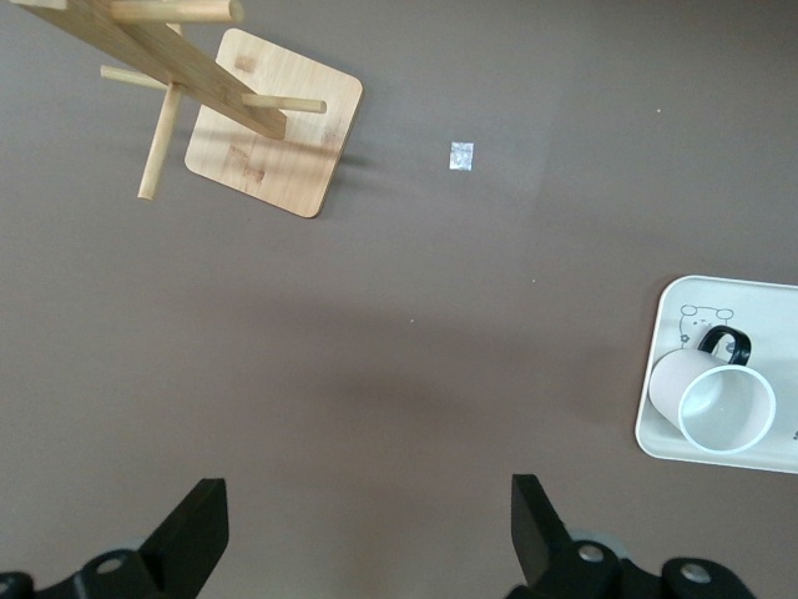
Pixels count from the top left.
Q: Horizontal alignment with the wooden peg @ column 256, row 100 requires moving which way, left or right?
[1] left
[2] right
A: [1]
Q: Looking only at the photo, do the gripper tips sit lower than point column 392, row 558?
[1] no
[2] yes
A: [1]
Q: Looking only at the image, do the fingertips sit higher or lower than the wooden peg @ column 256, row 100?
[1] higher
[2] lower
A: [2]
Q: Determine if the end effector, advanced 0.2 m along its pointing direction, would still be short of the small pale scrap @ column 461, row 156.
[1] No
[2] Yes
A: [2]
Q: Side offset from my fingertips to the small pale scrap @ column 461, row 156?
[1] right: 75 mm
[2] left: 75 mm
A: [1]
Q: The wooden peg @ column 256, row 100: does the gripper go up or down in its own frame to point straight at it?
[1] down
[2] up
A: [2]
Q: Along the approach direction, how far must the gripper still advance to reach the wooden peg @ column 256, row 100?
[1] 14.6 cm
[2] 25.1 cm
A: [2]
